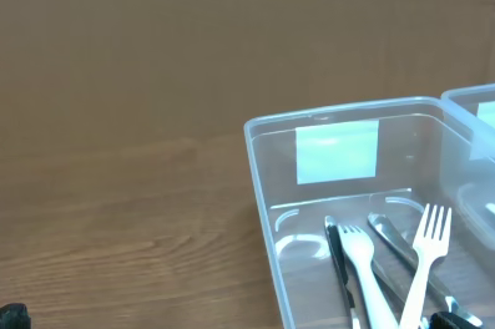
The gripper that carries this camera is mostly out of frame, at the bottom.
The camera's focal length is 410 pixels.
The straight-line distance between the gripper tips and the white plastic fork @ [433, 236] is 316mm.
